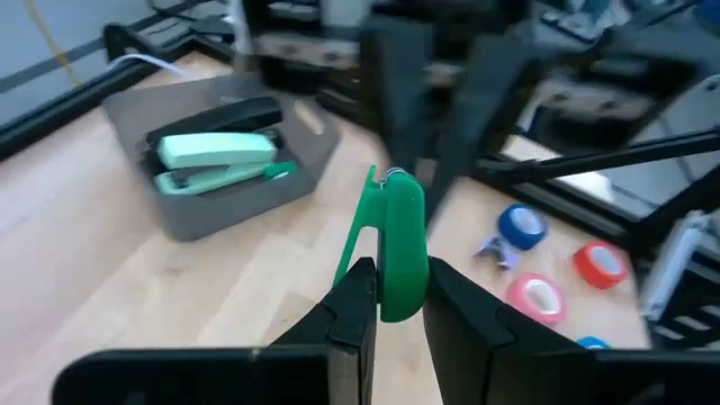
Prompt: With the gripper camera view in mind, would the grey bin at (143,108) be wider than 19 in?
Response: No.

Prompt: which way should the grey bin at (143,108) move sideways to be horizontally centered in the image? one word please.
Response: right

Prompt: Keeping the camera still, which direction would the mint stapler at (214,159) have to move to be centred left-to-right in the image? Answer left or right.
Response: right

